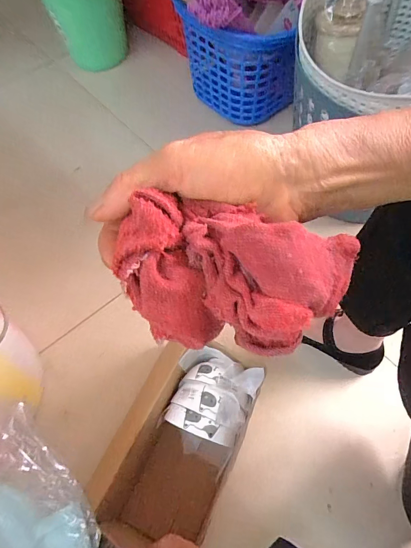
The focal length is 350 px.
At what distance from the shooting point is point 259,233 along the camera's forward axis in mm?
152

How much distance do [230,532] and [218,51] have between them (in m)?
0.925

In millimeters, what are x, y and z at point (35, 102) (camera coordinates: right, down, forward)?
(-499, -511, 1075)

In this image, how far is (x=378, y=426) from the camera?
591mm

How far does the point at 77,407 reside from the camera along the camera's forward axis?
0.633 m

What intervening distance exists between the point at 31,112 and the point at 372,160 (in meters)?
1.153

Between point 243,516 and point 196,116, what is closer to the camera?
point 243,516

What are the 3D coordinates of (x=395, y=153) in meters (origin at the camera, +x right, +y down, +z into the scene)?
(0.107, -0.068, 0.189)

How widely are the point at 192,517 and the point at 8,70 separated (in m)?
1.215

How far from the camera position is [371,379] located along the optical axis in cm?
61.9

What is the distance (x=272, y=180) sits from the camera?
179mm

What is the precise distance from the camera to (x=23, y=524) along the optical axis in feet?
1.114

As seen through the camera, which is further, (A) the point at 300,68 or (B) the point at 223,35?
(B) the point at 223,35

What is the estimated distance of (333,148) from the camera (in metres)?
0.185

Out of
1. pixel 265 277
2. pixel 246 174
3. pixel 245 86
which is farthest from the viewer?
pixel 245 86

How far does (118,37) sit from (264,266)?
1129 millimetres

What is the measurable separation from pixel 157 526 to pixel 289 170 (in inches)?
21.53

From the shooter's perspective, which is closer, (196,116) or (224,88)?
(224,88)

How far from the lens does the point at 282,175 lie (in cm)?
17.9

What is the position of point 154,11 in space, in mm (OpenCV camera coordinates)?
(-150, -790, 1062)

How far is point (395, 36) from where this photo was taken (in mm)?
712

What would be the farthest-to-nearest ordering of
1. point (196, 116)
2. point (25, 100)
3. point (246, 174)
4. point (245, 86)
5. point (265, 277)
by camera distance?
1. point (196, 116)
2. point (25, 100)
3. point (245, 86)
4. point (246, 174)
5. point (265, 277)

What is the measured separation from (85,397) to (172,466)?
7.78 inches
